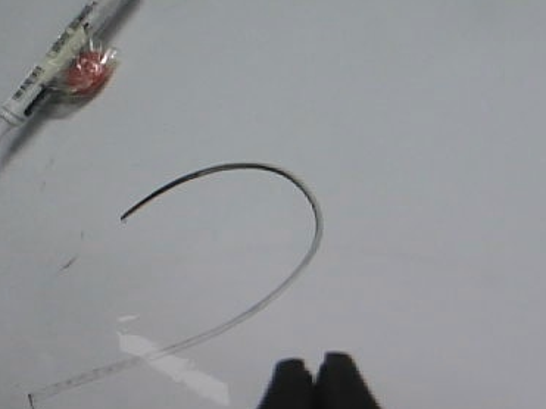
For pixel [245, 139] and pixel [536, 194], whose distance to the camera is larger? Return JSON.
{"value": "pixel [245, 139]"}
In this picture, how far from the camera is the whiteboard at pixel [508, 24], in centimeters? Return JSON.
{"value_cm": 35.7}
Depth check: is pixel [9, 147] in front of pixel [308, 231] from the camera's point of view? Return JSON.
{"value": false}
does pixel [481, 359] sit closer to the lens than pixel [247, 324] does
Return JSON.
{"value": true}
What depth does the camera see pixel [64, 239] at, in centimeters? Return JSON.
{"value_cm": 40.1}
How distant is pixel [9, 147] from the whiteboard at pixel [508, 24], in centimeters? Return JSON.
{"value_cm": 29.4}
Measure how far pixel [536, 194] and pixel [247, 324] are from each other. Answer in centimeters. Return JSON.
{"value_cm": 14.6}
